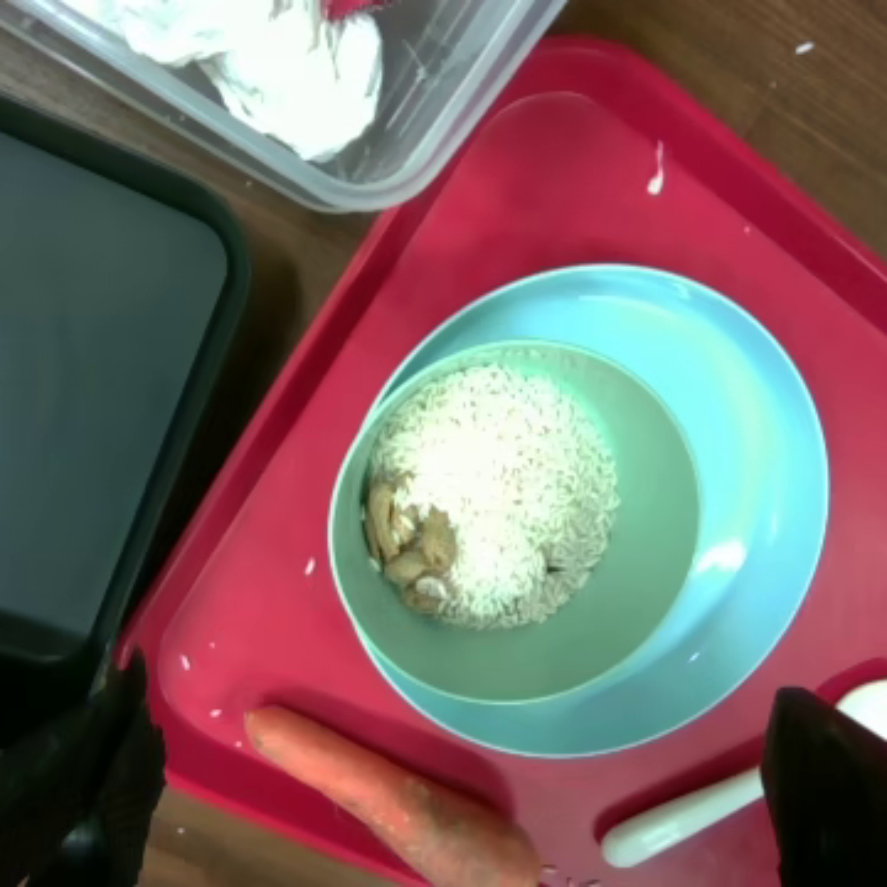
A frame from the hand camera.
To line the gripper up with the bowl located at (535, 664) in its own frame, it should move 0.027 m to the right and 0.121 m down.
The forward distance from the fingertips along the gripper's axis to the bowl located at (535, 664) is 0.149 m.
